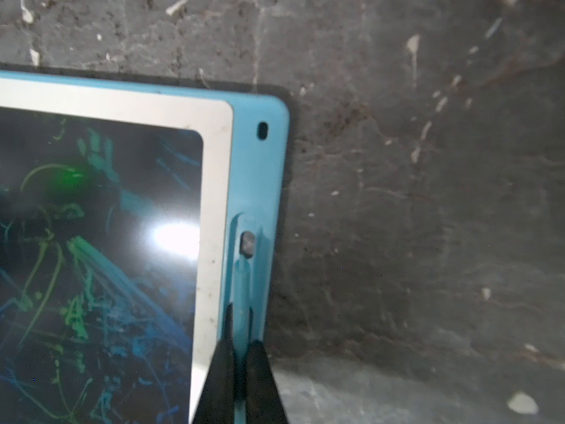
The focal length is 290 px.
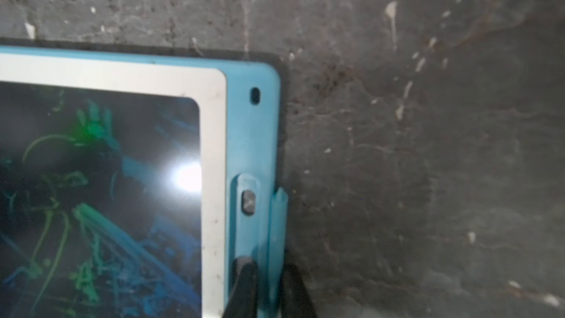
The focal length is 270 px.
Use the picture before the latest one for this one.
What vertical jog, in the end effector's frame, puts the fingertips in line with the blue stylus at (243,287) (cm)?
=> In the eye-in-hand camera, the up/down gap between the gripper's aim and the blue stylus at (243,287) is 2.1 cm up.
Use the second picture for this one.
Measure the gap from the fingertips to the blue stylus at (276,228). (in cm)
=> The distance from the fingertips to the blue stylus at (276,228) is 2.0 cm.
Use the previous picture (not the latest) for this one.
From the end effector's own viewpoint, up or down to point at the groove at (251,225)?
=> To point right at the groove at (251,225), the image-frame shift for the gripper is up.
